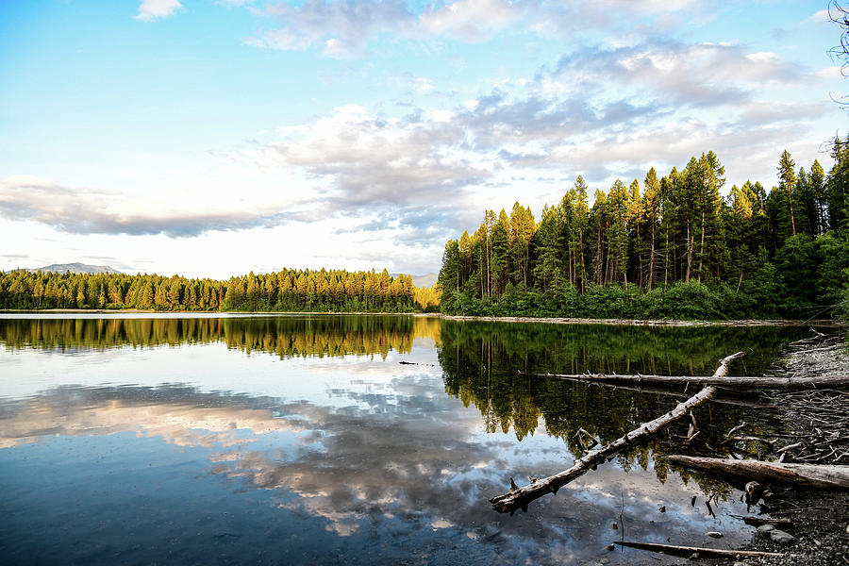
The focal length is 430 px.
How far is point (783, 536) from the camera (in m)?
6.012
